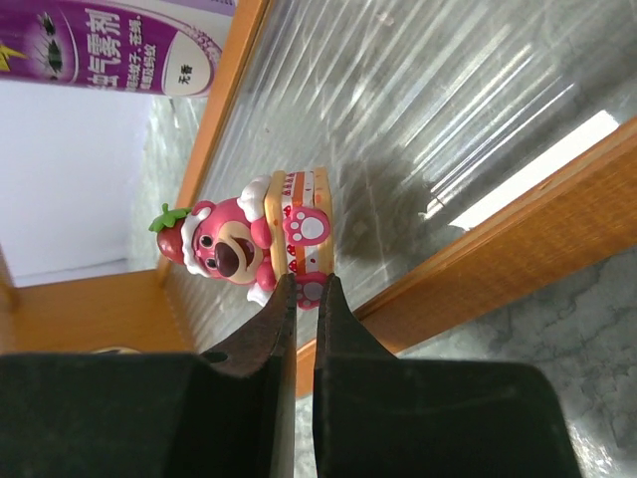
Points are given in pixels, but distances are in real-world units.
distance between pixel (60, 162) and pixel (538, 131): 60.9 cm
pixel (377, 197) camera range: 16.3 cm
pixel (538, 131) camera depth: 10.7 cm
